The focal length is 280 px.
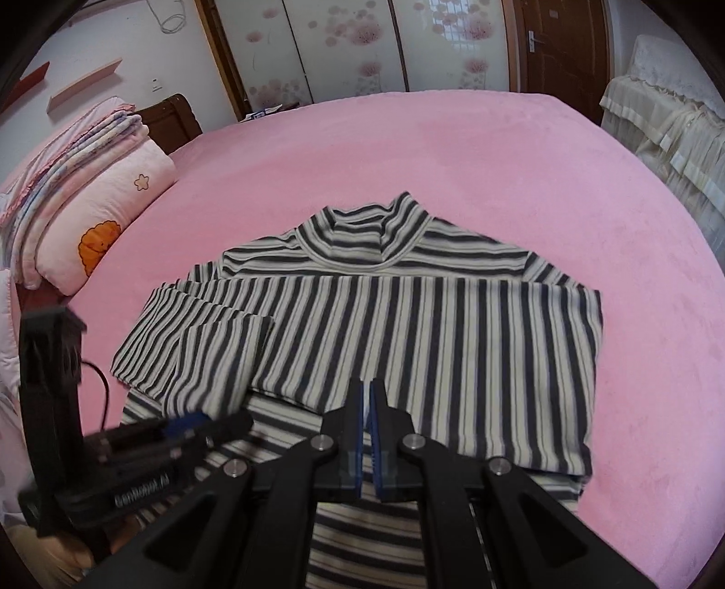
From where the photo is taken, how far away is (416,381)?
187mm

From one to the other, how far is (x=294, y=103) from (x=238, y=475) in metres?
2.26

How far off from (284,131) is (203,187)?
0.38 meters

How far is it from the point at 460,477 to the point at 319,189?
0.43m

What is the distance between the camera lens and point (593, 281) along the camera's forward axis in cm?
20.8

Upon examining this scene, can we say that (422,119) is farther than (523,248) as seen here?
Yes

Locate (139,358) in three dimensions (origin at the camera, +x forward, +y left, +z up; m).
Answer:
(0.263, 0.280, -0.074)

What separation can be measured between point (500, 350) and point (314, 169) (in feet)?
1.50

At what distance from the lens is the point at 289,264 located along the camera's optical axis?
0.986 ft

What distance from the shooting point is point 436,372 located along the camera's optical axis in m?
0.19

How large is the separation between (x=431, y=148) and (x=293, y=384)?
46.5cm

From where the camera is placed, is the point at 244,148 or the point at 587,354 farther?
the point at 244,148

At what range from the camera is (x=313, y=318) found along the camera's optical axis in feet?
0.80

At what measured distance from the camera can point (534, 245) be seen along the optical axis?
0.830 feet

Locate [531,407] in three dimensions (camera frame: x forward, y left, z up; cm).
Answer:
(15.4, -11.4, -7.4)

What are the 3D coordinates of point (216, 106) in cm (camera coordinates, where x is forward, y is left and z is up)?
(160.8, 113.0, 149.3)

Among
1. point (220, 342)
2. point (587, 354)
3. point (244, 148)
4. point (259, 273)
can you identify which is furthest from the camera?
point (244, 148)

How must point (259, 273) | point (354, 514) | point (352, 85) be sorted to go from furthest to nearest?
point (352, 85) → point (259, 273) → point (354, 514)

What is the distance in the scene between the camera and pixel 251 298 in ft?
0.91

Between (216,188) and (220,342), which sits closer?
(220,342)

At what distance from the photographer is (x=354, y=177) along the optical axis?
16.79 inches

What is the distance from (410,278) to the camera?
0.816 ft

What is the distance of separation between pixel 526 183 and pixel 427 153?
0.19m
